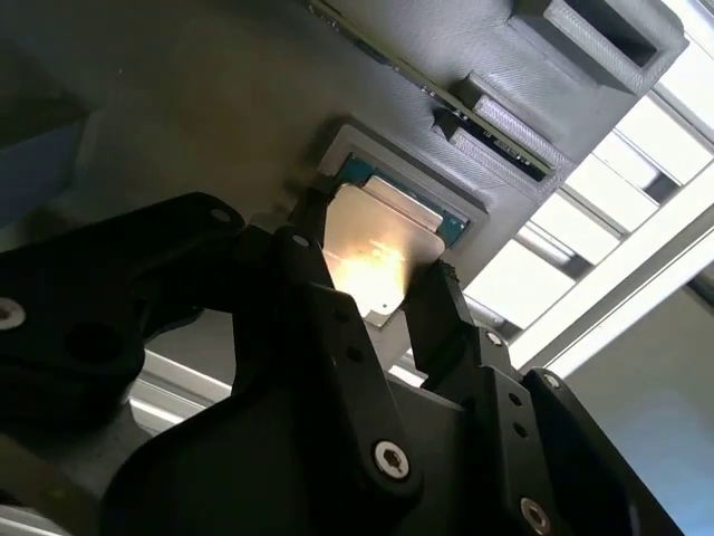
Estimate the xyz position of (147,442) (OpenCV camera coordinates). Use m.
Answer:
(-0.030, 0.025, 0.062)

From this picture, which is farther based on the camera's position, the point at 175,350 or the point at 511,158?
the point at 175,350

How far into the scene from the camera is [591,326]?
0.627ft

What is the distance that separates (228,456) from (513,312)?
0.496ft

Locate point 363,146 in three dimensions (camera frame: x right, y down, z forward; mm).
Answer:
(2, -37, 136)

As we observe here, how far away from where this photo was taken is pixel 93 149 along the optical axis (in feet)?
0.479

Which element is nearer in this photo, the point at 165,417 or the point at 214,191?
the point at 214,191

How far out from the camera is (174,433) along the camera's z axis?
2.48 inches

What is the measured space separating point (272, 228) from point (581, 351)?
152 millimetres

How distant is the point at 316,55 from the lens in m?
0.131

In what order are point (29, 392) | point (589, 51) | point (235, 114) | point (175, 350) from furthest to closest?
1. point (175, 350)
2. point (235, 114)
3. point (589, 51)
4. point (29, 392)

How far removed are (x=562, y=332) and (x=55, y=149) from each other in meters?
0.202

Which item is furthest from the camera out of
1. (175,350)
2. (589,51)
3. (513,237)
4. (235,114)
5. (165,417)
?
(165,417)

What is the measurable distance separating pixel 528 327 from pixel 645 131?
8.8 centimetres

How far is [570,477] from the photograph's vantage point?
9.3cm

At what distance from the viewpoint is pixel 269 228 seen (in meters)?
0.123

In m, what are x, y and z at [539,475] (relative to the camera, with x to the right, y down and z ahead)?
(0.032, 0.036, 0.076)

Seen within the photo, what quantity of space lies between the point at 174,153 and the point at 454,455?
126 mm

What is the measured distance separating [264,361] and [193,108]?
0.092 metres

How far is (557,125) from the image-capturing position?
0.140 meters

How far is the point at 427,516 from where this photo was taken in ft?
0.214

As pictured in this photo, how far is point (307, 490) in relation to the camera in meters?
0.064

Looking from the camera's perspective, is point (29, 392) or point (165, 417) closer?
point (29, 392)
